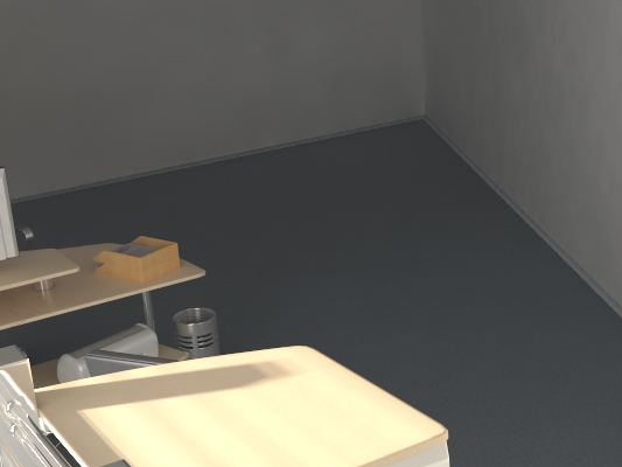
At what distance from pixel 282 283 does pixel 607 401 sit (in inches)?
91.8

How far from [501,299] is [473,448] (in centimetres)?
169

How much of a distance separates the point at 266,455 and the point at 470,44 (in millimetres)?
7385

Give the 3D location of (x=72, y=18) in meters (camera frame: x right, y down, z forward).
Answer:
(-1.96, -1.77, 8.56)

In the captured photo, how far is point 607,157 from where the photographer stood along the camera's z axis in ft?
18.5

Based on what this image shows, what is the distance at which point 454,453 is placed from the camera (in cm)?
430

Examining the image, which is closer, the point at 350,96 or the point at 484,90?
the point at 484,90

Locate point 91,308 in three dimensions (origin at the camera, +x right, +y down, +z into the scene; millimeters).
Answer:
(-1315, 452, 6177)

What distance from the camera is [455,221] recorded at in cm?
733

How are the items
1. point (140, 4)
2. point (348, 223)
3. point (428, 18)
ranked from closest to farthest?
point (348, 223) → point (140, 4) → point (428, 18)

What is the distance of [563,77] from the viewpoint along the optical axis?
6249 mm

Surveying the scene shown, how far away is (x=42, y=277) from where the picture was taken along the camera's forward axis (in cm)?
408

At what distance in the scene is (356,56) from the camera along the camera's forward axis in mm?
10142

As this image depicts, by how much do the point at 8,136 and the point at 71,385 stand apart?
7134 millimetres

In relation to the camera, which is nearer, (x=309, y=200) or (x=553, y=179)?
(x=553, y=179)

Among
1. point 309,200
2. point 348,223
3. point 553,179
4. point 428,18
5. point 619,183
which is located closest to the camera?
point 619,183

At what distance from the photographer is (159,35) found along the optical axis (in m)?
9.00

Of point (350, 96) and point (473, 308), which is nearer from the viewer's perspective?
point (473, 308)

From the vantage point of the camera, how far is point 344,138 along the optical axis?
10.1 metres

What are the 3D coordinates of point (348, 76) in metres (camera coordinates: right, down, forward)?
(0.36, -1.53, 10.14)

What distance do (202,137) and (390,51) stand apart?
2.20m

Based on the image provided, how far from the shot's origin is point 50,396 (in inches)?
67.5

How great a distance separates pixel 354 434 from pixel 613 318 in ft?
14.1
